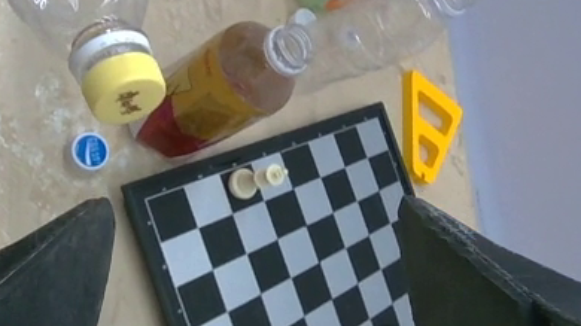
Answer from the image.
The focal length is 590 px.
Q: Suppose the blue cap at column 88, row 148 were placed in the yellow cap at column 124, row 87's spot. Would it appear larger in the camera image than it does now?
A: yes
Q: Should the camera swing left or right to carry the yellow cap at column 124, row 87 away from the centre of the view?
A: right
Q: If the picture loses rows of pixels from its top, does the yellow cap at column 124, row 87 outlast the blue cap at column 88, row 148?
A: no
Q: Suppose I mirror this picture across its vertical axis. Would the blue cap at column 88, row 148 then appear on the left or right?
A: right
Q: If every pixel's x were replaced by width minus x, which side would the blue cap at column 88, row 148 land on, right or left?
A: right
